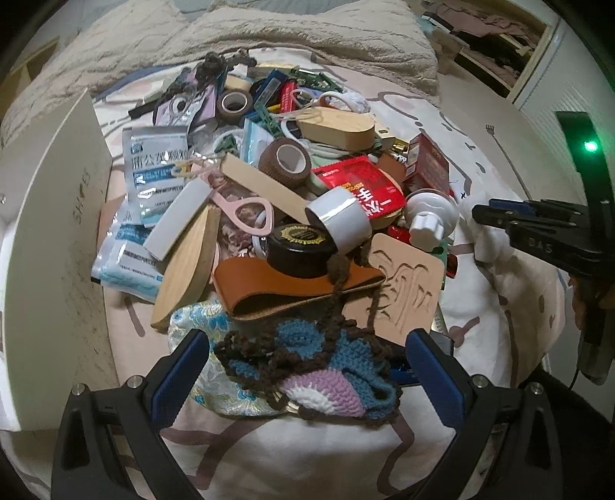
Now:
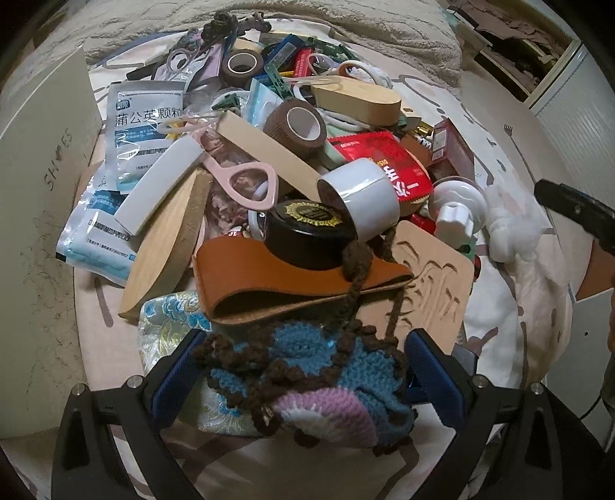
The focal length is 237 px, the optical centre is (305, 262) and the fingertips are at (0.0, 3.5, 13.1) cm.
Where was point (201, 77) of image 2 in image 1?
[199, 118]
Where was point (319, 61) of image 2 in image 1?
[302, 94]
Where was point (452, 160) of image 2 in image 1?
[423, 173]
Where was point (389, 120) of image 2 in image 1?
[365, 145]
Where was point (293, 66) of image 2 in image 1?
[280, 100]
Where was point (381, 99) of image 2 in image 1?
[356, 127]
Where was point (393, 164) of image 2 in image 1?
[368, 185]
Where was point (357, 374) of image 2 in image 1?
[343, 358]
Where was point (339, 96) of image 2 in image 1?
[320, 128]
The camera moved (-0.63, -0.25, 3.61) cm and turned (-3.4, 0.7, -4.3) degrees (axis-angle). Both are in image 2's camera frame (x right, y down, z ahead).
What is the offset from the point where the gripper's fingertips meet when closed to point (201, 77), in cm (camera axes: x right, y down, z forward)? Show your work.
Same point in image 1: (199, 118)
Lens distortion: too large to triangulate
Depth by eye ≈ 13.9 cm
Right of the camera ≈ -8.8 cm
Down from the camera ≈ -15.6 cm
From the fingertips = (right, down, depth) - fingertips = (-8.8, -15.6, 13.9) - (0.0, 3.5, 13.1) = (-8.8, -19.1, 0.8) cm
Is that point where the fingertips would close? no
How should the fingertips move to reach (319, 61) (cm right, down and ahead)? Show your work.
Same point in image 1: (302, 94)
Lens distortion: too large to triangulate
Depth by eye ≈ 18.0 cm
Right of the camera ≈ 1.5 cm
Down from the camera ≈ -20.9 cm
From the fingertips = (right, down, depth) - fingertips = (1.5, -20.9, 18.0) - (0.0, 3.5, 13.1) = (1.5, -24.4, 4.9) cm
Is that point where the fingertips would close? no
